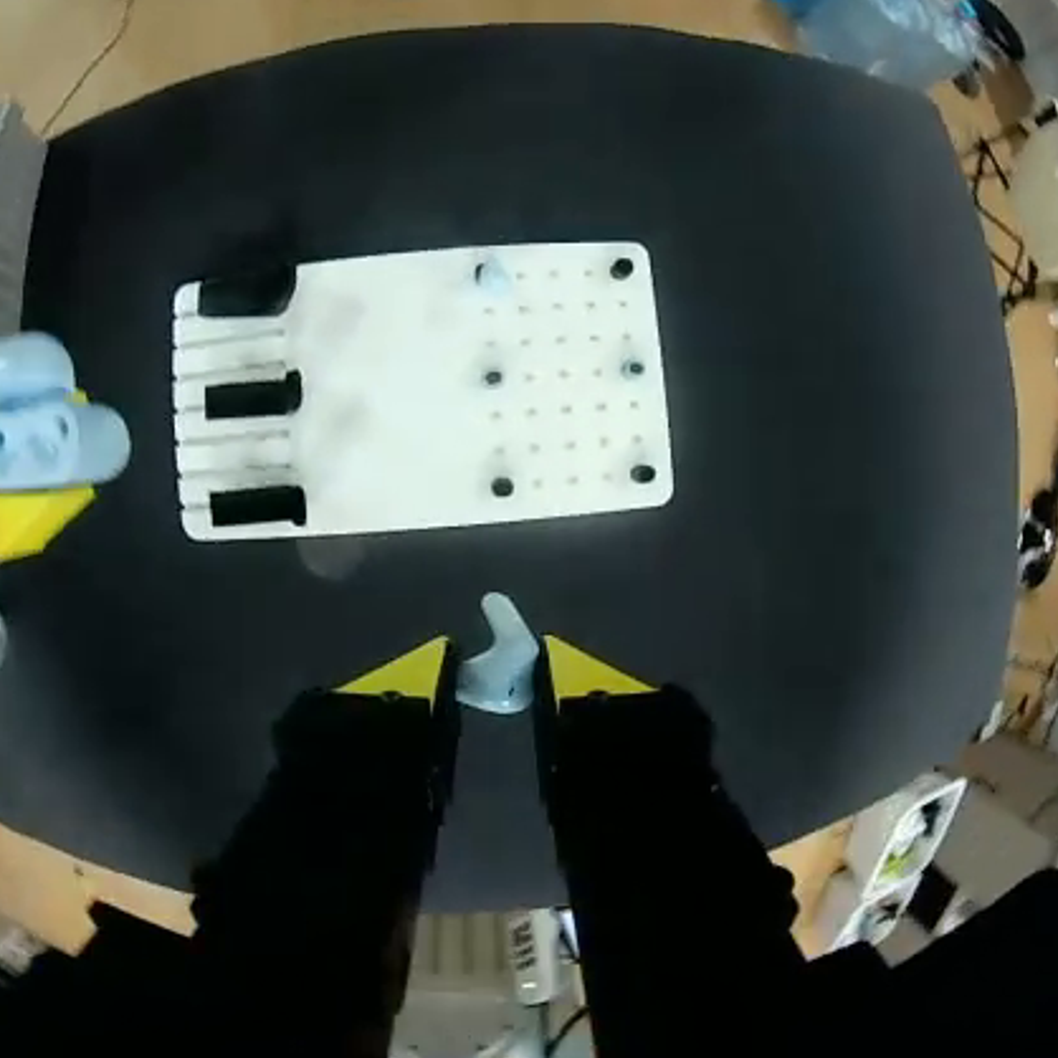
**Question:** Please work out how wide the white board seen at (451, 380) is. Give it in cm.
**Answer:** The white board seen at (451, 380): about 15.7 centimetres.

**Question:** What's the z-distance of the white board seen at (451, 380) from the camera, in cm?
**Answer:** Looks like 29.4 centimetres.

